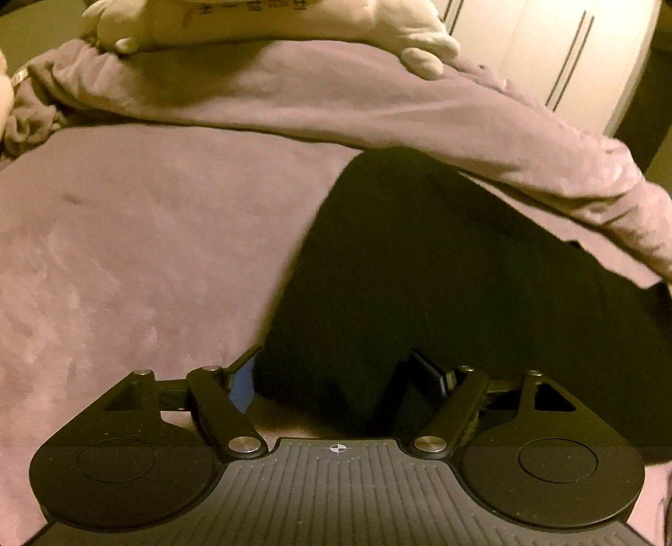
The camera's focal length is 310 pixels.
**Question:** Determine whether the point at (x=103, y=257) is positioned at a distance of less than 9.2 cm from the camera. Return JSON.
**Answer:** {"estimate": false}

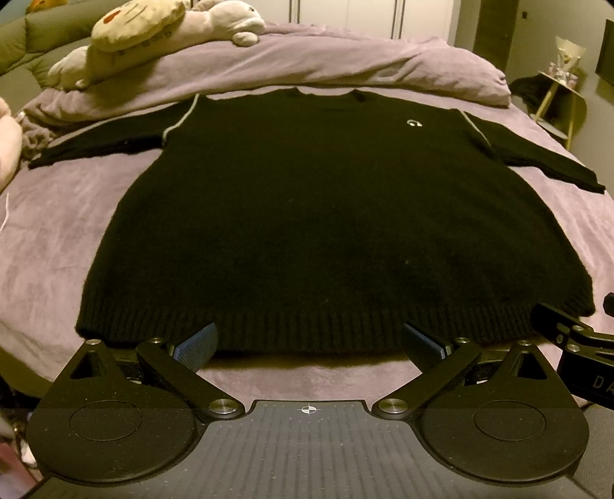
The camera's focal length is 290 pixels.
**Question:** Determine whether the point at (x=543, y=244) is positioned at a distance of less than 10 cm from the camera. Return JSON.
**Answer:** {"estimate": false}

